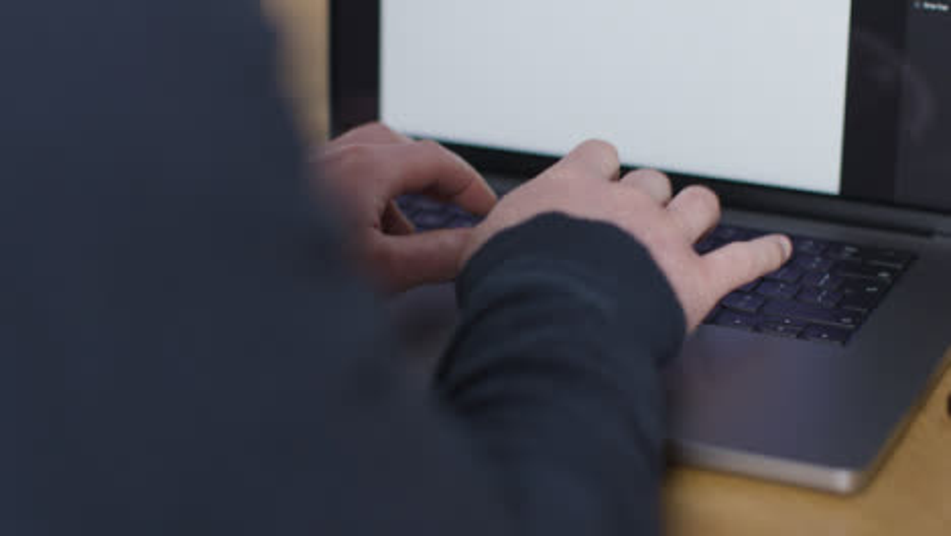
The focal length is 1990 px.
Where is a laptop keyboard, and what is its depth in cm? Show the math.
Location: (777, 297)
Edge pixels: (407, 216), (882, 297)
Size in pixels = √((882 - 407)² + (297 - 216)²) = 482 px
Physical size ≈ 23.0 cm
Depth = focal length × physical size / size in pixels = 1990 × 23.0 / 482 = 95.0 cm
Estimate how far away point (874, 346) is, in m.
0.893
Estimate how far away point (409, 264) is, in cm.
93.7
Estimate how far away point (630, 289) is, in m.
0.769
